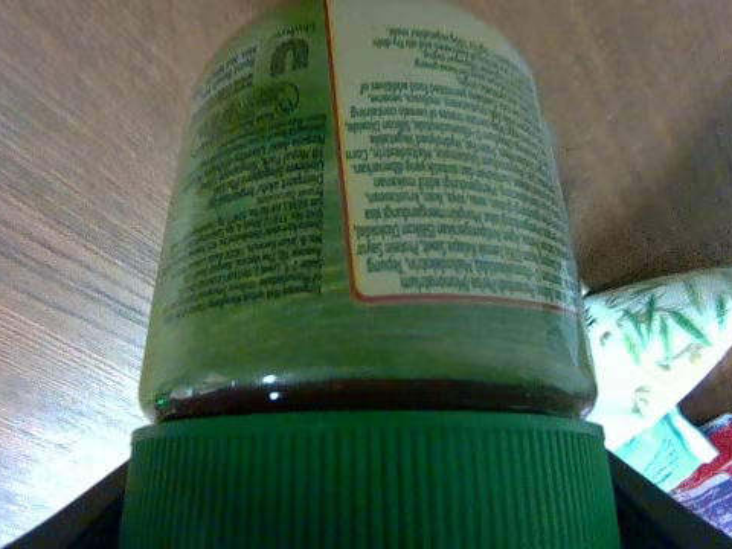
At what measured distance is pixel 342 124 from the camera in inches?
2.72

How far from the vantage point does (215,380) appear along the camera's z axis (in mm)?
61

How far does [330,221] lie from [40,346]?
0.168m

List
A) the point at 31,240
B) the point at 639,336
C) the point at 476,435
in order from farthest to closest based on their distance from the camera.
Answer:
the point at 639,336, the point at 31,240, the point at 476,435

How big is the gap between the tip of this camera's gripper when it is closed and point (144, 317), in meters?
0.121

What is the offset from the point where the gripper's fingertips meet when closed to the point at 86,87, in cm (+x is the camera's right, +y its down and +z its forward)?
(-7.8, -8.6, 4.2)

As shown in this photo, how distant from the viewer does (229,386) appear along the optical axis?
0.198 feet

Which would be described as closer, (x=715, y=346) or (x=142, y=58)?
(x=142, y=58)

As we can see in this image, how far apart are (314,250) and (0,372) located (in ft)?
0.599

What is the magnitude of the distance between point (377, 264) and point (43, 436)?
0.692ft

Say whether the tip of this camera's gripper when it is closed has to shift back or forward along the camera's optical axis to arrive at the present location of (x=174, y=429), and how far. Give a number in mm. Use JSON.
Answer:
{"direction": "back", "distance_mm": 35}

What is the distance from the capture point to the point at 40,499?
0.749 feet

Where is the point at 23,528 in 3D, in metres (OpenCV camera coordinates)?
(-0.164, 0.122, 0.239)

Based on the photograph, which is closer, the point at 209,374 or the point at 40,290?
the point at 209,374

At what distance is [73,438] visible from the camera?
0.690ft

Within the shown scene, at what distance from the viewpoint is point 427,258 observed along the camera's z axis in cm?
6.2

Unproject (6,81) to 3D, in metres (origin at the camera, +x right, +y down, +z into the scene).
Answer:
(-0.096, -0.052, 0.133)

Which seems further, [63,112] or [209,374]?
[63,112]

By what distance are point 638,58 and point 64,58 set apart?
0.171 m

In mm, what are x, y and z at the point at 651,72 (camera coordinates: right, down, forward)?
(95, -67, 161)

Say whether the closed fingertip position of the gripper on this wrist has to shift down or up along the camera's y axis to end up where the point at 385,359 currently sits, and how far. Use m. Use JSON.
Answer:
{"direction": "up", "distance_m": 0.024}

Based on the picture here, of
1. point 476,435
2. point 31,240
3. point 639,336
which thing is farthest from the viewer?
point 639,336

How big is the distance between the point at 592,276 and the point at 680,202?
0.044 meters

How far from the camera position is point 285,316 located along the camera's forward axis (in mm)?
61

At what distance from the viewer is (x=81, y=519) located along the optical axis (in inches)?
2.42

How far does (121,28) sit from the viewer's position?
131 mm

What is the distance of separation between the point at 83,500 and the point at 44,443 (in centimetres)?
17.8
